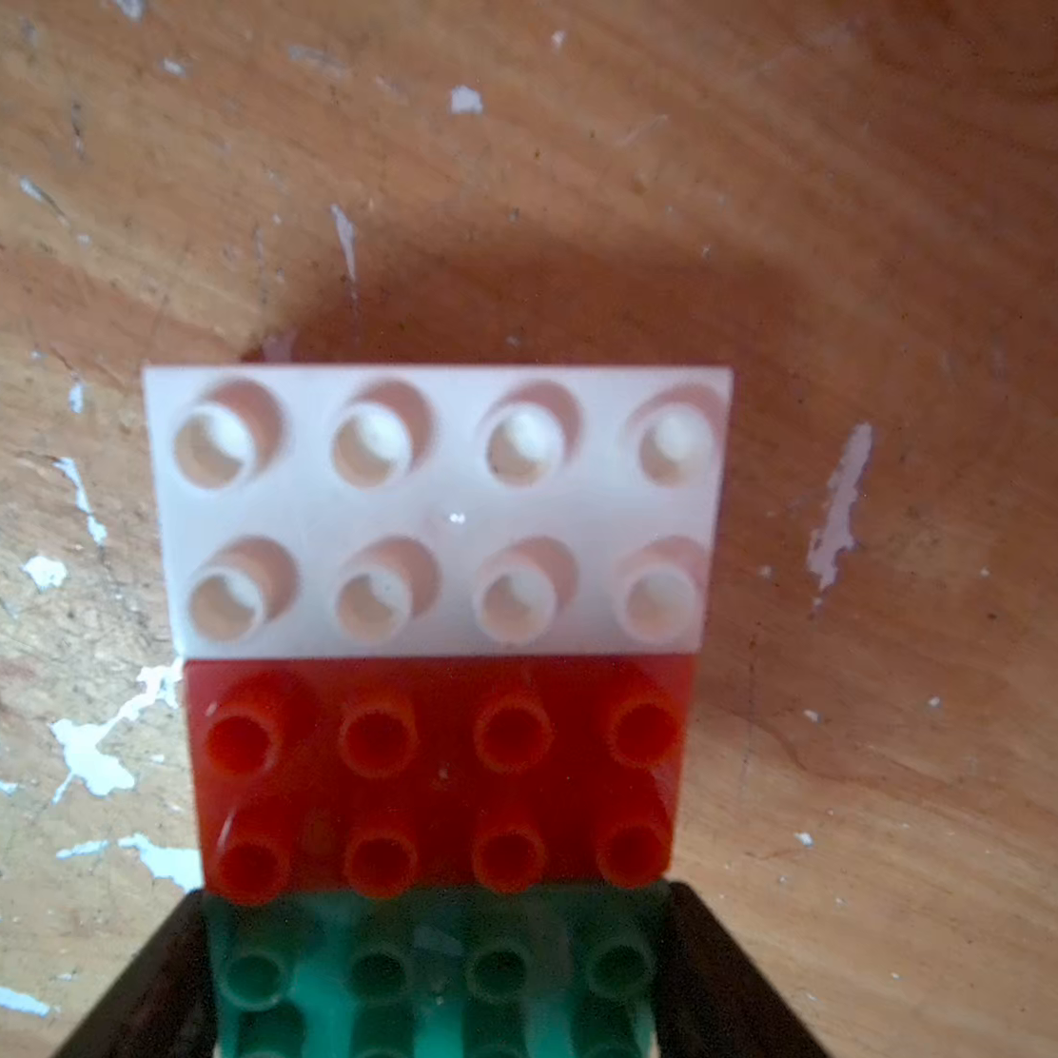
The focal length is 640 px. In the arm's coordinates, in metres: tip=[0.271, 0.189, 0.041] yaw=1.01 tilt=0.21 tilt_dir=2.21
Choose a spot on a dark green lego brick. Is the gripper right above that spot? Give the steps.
Dark green lego brick: at (475, 985)
Going straight down, the gripper lands at: (445, 923)
Error right in the image ≈ 0.002 m
Error up in the image ≈ 0.002 m
Image right, in the arm's axes = (cos(yaw), sin(yaw)) = (cos(1.01), sin(1.01)) = (0.532, 0.847)
Image up, in the arm's axes = (-sin(yaw), cos(yaw)) = (-0.847, 0.532)
Move = error right × image right + error up × image up = 0.002 × (0.532, 0.847) + 0.002 × (-0.847, 0.532) = (-0.001, 0.003) m
Target = tip + move = (0.271, 0.189) + (-0.001, 0.003) = (0.270, 0.192) m
Distance to move = √((-0.001)² + 0.003²) = 0.003 m
Lined up (within 0.02 m)? 0.003 < 0.02, so yes
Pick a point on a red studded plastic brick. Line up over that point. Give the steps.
Red studded plastic brick: at (342, 814)
Going straight down, the gripper lands at: (445, 923)
Error right in the image ≈ -0.014 m
Error up in the image ≈ 0.023 m
Image right, in the arm's axes = (cos(yaw), sin(yaw)) = (cos(1.01), sin(1.01)) = (0.532, 0.847)
Image up, in the arm's axes = (-sin(yaw), cos(yaw)) = (-0.847, 0.532)
Move = error right × image right + error up × image up = -0.014 × (0.532, 0.847) + 0.023 × (-0.847, 0.532) = (-0.027, 0.000) m
Target = tip + move = (0.271, 0.189) + (-0.027, 0.000) = (0.244, 0.189) m
Distance to move = √((-0.027)² + 0.000²) = 0.027 m
Already lined up (within 0.02 m)? 0.027 ≥ 0.02, so no
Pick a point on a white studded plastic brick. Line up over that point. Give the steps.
White studded plastic brick: at (399, 513)
Going straight down, the gripper lands at: (445, 923)
Error right in the image ≈ -0.007 m
Error up in the image ≈ 0.060 m
Image right, in the arm's axes = (cos(yaw), sin(yaw)) = (cos(1.01), sin(1.01)) = (0.532, 0.847)
Image up, in the arm's axes = (-sin(yaw), cos(yaw)) = (-0.847, 0.532)
Move = error right × image right + error up × image up = -0.007 × (0.532, 0.847) + 0.060 × (-0.847, 0.532) = (-0.055, 0.026) m
Target = tip + move = (0.271, 0.189) + (-0.055, 0.026) = (0.216, 0.215) m
Distance to move = √((-0.055)² + 0.026²) = 0.061 m
Already lined up (within 0.02 m)? 0.061 ≥ 0.02, so no
